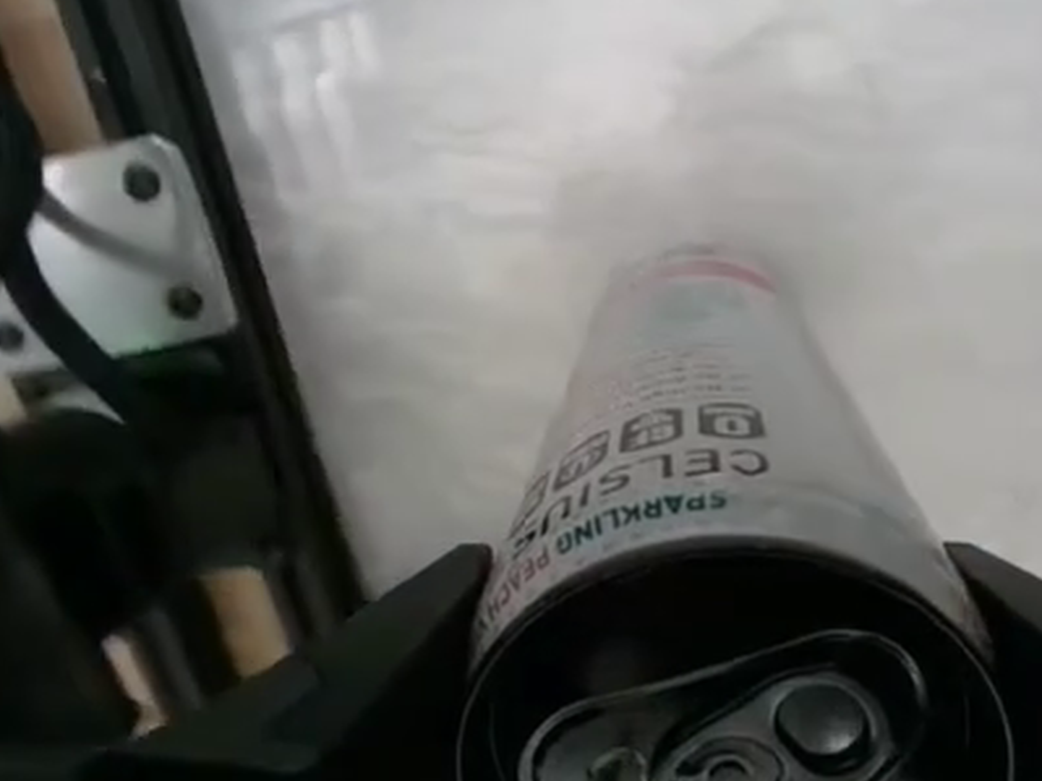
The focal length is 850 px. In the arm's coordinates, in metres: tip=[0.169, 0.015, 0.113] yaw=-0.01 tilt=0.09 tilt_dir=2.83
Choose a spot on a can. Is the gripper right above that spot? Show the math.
Can: at (732, 735)
Where the gripper would land: (694, 578)
Gap right in the picture ≈ 0.004 m
Gap up in the picture ≈ -0.001 m
Picture right, in the arm's axes = (cos(yaw), sin(yaw)) = (cos(-0.01), sin(-0.01)) = (1.000, -0.010)
Picture up, in the arm's axes = (-sin(yaw), cos(yaw)) = (0.010, 1.000)
Move = gap right * picture right + gap up * picture up = 0.004 * (1.000, -0.010) + (-0.001) * (0.010, 1.000) = (0.004, -0.001) m
Target = tip + move = (0.169, 0.015) + (0.004, -0.001) = (0.173, 0.014) m
Length of the move = sqrt(0.004^2 + (-0.001)^2) = 0.004 m
Lined up (within 0.02 m)? 0.004 < 0.02, so yes
